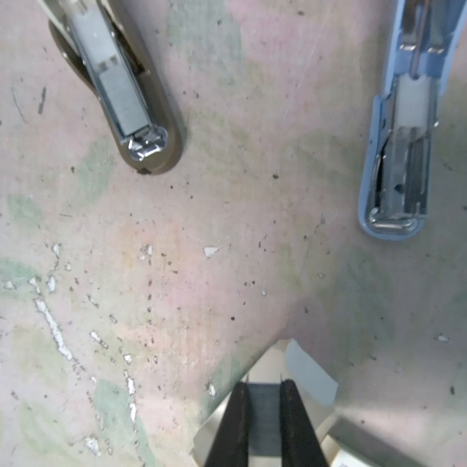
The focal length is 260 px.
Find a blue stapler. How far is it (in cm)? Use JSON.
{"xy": [427, 21], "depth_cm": 9.8}
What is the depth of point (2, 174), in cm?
13.1
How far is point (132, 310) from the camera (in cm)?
12.9
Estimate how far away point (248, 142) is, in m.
0.123
